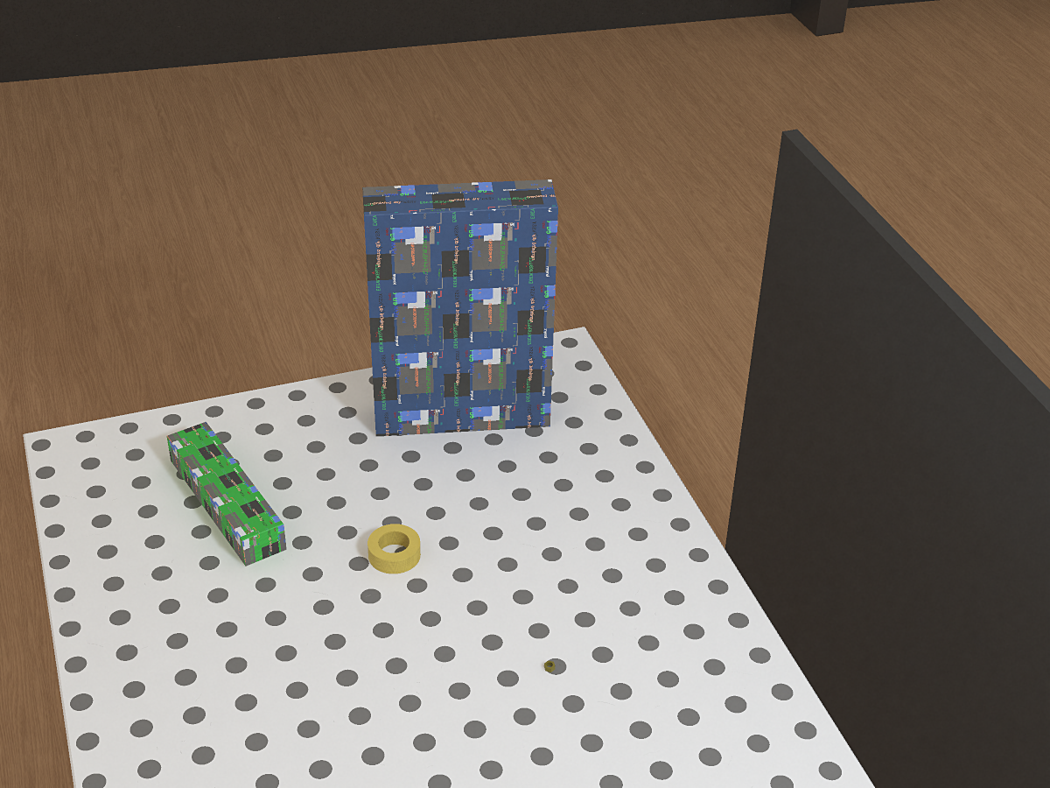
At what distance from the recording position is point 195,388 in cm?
285.5

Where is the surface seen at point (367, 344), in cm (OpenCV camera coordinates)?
(-30.2, -9.5, 297.0)

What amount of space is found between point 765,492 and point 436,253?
0.710 metres

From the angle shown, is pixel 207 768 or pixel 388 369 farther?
pixel 388 369

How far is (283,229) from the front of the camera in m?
3.279

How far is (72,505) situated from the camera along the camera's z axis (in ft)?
5.405

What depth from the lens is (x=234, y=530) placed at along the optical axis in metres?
1.571

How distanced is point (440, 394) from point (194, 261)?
1.600 meters

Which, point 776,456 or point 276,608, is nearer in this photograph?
point 276,608

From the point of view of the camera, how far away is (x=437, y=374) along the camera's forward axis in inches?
66.85

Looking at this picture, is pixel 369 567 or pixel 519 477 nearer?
pixel 369 567

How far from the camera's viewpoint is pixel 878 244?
1683mm

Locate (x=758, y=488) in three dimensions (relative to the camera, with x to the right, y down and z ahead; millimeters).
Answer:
(319, 130, 2122)

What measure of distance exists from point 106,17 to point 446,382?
2395 millimetres

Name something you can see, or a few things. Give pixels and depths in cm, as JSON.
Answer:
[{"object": "box", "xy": [227, 494], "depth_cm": 161.0}]

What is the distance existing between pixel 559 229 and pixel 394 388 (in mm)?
1646

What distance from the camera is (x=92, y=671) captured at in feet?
4.818

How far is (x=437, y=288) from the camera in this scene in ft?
5.339
